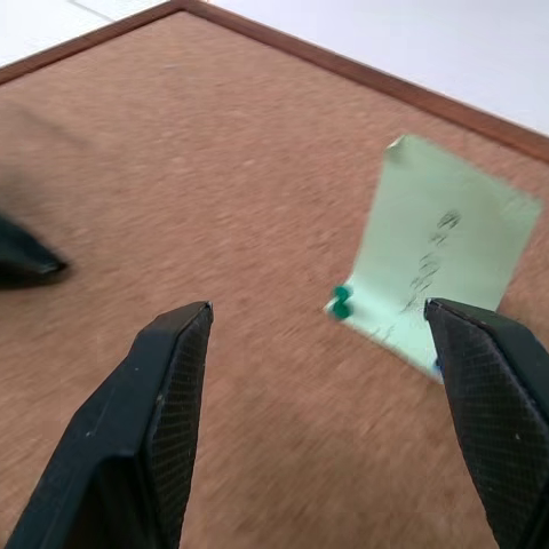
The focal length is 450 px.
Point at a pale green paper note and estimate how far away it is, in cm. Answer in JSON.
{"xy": [446, 233], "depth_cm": 13.6}
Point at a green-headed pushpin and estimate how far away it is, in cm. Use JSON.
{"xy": [342, 292], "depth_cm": 15.8}
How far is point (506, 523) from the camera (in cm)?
7.0
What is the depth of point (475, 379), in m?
0.081
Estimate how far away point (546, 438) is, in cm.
6.0
